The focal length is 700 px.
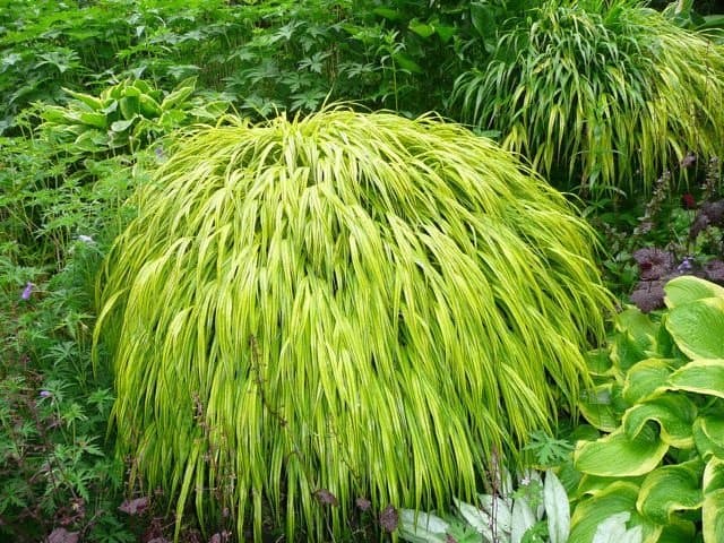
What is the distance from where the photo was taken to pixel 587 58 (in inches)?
123

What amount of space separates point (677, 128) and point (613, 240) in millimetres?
810

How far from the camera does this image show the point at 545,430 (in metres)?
2.01

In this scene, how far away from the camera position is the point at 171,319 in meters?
2.04

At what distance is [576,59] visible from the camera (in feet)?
10.5

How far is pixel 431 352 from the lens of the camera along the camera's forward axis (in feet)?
6.42

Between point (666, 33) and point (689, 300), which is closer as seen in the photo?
point (689, 300)

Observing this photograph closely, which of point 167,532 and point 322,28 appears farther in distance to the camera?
point 322,28

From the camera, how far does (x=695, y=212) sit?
297 cm

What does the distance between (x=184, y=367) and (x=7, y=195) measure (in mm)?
1162

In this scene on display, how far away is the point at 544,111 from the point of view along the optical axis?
10.1 ft

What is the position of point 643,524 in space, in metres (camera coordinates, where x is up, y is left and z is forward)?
(-0.62, -0.69, 1.72)

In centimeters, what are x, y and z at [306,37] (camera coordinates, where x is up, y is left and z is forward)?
(114, 27, 344)

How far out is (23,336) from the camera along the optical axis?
6.65 feet

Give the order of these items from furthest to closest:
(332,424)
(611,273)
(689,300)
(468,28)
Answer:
(468,28) > (611,273) > (689,300) > (332,424)

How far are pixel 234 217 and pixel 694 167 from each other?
240 centimetres

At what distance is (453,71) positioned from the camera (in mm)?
3438

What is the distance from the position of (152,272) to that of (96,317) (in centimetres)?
39

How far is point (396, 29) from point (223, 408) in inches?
88.1

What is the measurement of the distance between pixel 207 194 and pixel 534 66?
1.69 m

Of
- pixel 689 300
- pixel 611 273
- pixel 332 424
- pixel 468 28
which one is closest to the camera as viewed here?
pixel 332 424

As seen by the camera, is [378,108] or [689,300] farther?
[378,108]

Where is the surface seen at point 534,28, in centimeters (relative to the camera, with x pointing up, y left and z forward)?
(111, -79, 323)
